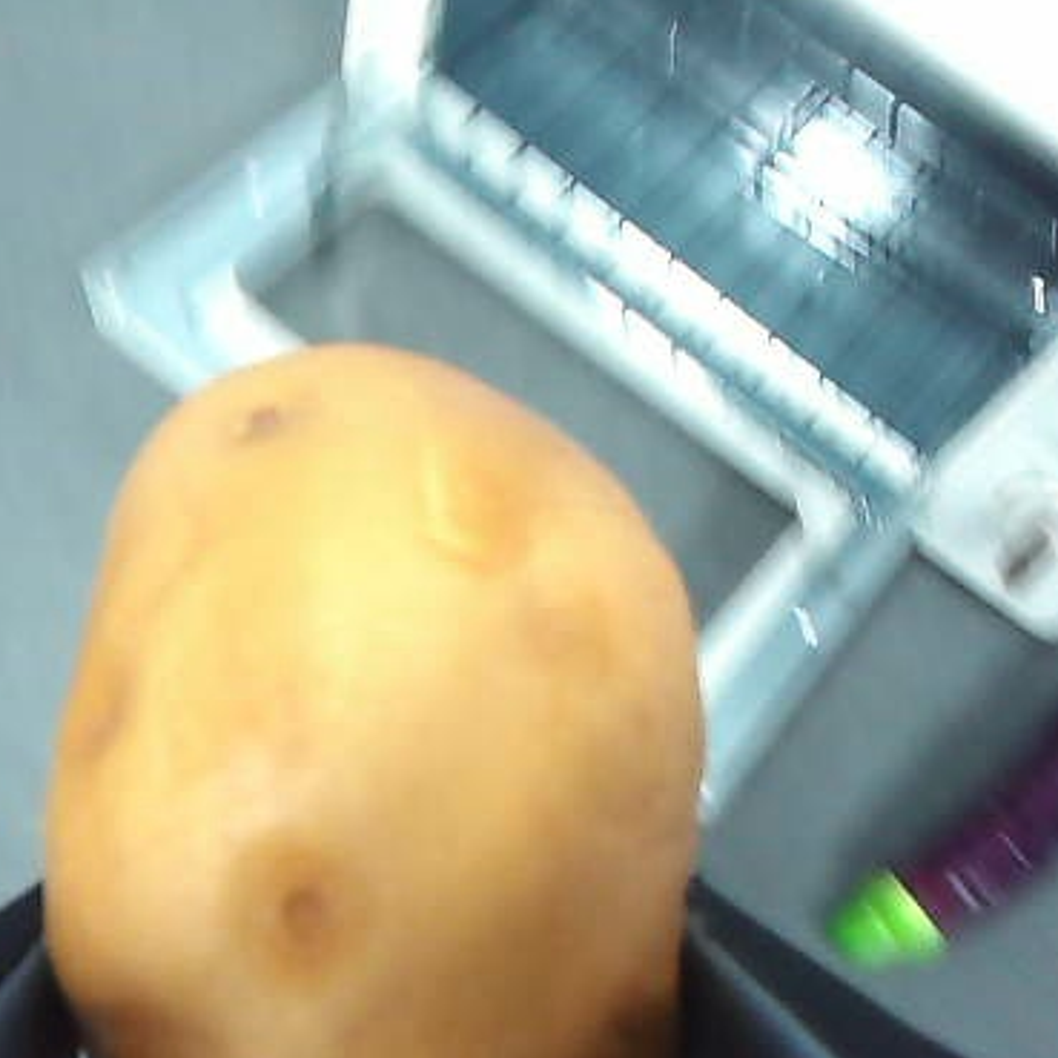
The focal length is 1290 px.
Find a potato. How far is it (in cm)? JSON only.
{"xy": [374, 809], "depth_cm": 8.8}
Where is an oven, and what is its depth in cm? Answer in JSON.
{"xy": [798, 285], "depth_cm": 55.0}
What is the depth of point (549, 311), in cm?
55.7
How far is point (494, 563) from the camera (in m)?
0.095
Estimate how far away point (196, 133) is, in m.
0.577
